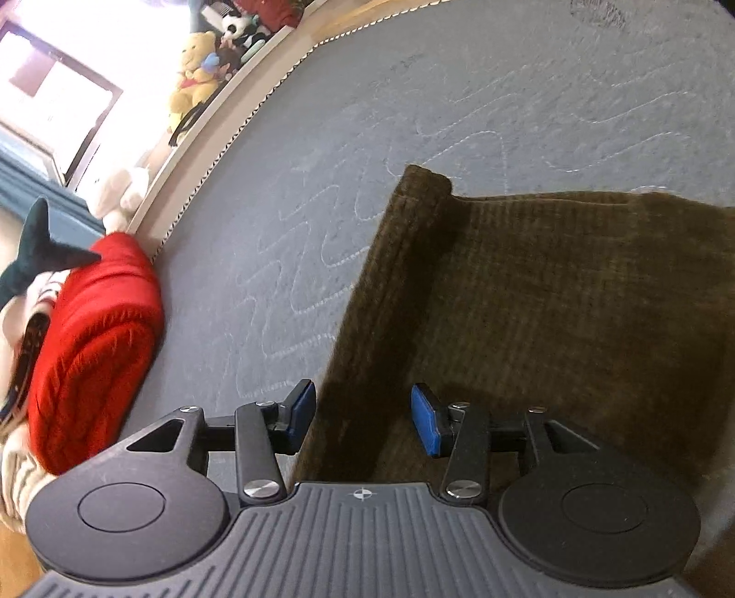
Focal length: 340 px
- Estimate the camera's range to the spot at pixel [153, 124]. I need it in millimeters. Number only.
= 1105
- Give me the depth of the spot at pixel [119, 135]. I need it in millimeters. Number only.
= 1060
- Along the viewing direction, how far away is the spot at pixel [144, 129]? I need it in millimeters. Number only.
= 1094
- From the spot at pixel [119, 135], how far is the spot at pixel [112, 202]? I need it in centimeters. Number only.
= 39.7
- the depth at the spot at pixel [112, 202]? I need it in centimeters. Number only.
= 94.7
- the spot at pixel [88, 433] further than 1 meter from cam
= No
